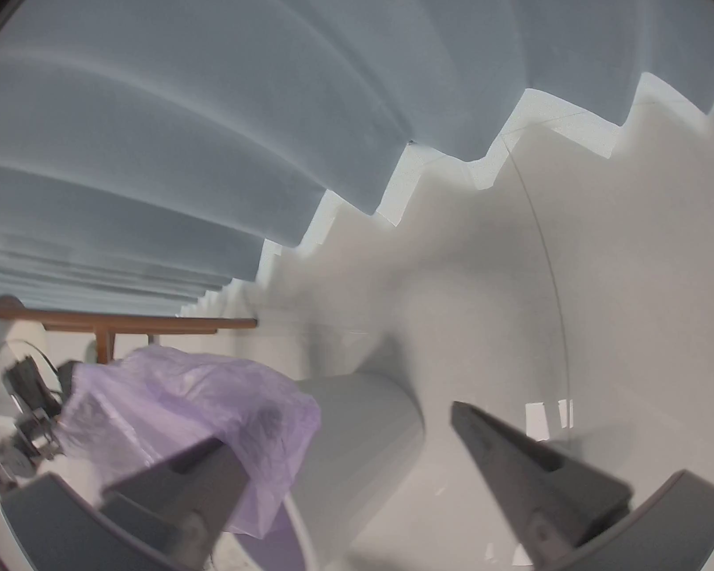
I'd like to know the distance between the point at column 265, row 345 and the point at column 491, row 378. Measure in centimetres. 52.1 cm.
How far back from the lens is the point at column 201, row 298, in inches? 36.9 in.
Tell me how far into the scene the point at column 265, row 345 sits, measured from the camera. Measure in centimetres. 56.6 cm.
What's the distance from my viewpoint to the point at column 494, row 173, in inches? 10.2 in.
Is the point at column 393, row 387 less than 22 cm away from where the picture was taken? No.
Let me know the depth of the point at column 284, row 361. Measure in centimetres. 51.7 cm.
